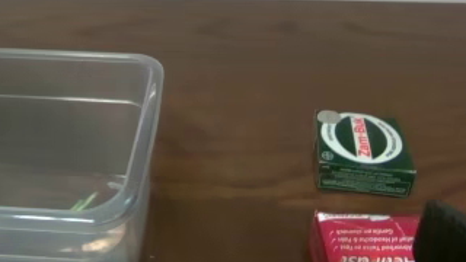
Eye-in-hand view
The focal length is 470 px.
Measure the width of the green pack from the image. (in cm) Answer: 6.3 cm.
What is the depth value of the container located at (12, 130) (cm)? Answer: 32.4 cm.
